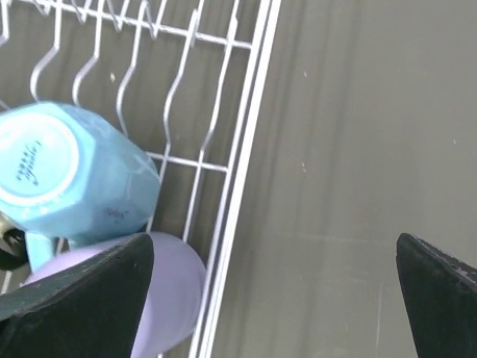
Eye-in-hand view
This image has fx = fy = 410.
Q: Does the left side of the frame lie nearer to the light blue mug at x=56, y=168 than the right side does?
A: yes
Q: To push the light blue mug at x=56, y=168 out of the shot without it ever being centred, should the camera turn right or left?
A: right
